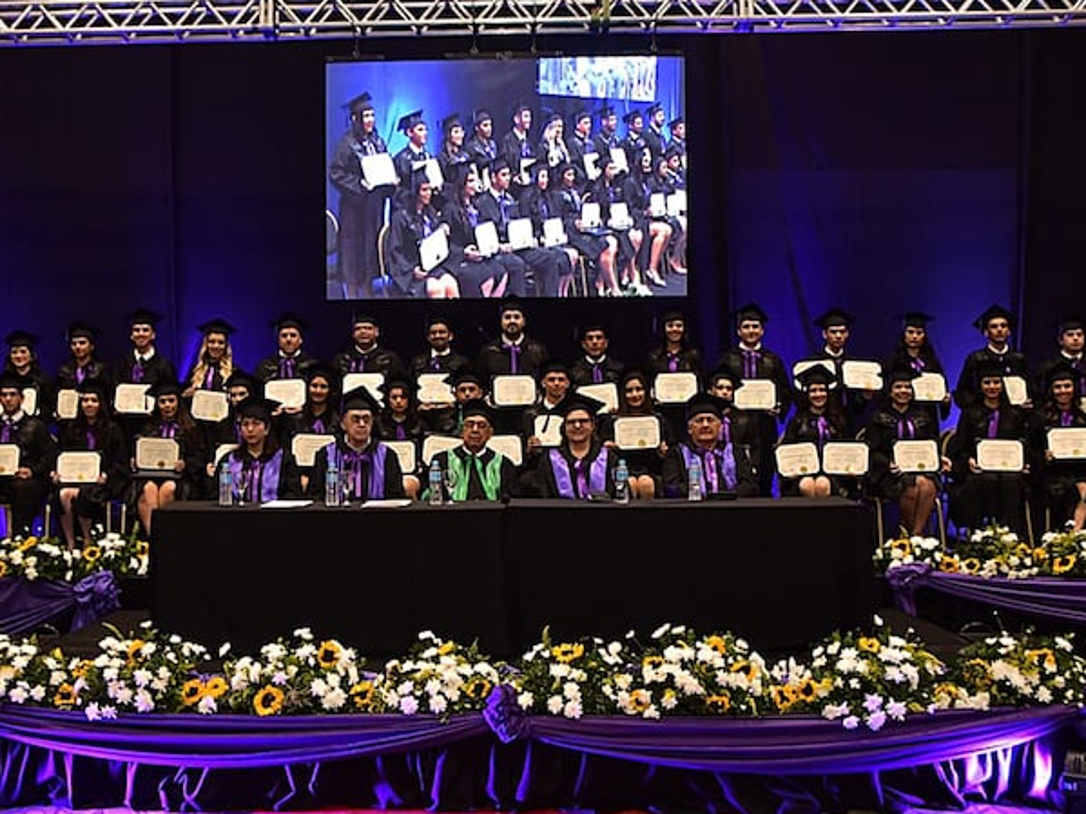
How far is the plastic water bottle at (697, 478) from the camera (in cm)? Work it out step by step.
Edges: (697, 455), (696, 501)
True span: about 21.9 cm
Apparent span = sqrt((697 - 696)^2 + (501 - 455)^2) = 46 px
Focal length: about 1090 px
Distance = focal length * true span / apparent span = 1090 * 21.9 / 46 = 518.9 cm
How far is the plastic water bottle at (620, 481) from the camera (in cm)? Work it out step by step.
Edges: (620, 459), (622, 503)
True span: about 21.6 cm
Apparent span = sqrt((622 - 620)^2 + (503 - 459)^2) = 44 px
Distance = focal length * true span / apparent span = 1090 * 21.6 / 44 = 535.1 cm
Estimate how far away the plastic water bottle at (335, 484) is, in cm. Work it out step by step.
Edges: (335, 467), (334, 507)
True span: about 19.2 cm
Apparent span = sqrt((335 - 334)^2 + (507 - 467)^2) = 40 px
Distance = focal length * true span / apparent span = 1090 * 19.2 / 40 = 523.2 cm
